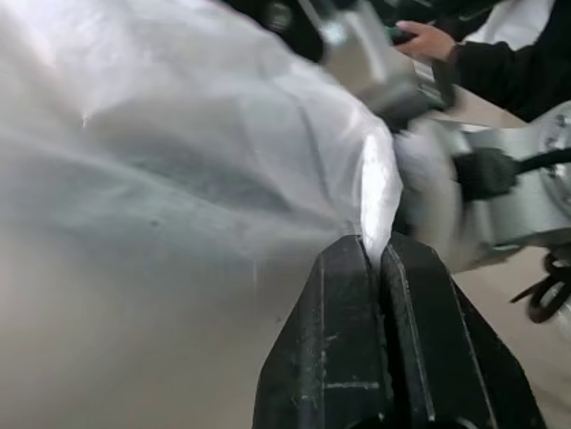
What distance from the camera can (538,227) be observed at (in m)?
0.193

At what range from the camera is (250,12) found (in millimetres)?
140

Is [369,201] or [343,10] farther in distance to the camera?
[343,10]

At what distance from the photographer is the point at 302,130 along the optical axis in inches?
4.64

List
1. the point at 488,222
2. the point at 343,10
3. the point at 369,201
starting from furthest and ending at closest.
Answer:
the point at 488,222, the point at 343,10, the point at 369,201

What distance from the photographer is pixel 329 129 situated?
116mm

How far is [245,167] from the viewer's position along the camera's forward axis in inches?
4.69

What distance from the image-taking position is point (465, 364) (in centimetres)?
6.1

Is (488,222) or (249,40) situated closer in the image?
(249,40)

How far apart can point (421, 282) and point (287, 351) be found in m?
0.021

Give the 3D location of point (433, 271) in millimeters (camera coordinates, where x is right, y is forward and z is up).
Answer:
(21, 75, -8)

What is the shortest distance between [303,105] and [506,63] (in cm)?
84.3

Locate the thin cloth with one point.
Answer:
[86,160]

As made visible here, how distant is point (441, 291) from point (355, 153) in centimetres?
4.7

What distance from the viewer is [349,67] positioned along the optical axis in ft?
0.445

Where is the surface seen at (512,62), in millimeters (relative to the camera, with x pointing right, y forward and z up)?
(370, 855, 249)

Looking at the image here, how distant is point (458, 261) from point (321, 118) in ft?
0.313

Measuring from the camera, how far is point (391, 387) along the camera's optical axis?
0.060 metres
